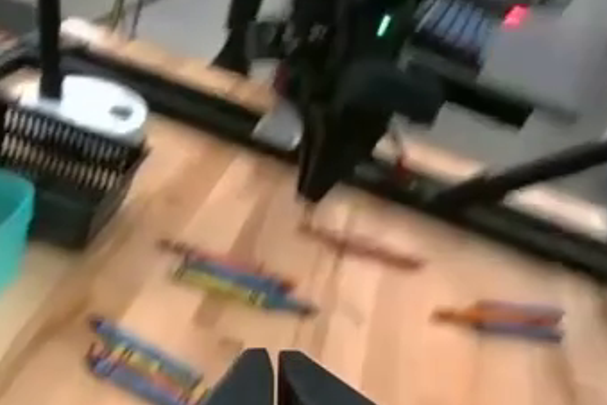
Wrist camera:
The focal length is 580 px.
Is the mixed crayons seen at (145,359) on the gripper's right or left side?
left
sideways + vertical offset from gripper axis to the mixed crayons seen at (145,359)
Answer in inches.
2.5 left, 5.1 down
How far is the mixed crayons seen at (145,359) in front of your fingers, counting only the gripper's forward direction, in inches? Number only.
9.7
